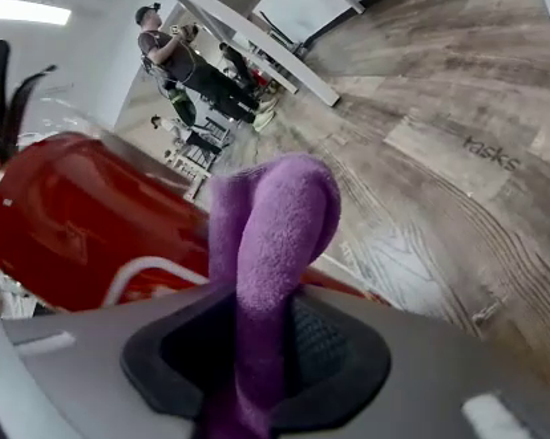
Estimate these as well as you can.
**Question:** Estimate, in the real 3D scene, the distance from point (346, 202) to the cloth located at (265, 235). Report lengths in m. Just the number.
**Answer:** 0.372

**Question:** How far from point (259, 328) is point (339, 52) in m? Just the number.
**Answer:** 1.496

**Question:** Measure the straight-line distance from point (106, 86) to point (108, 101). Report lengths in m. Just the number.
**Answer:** 0.279

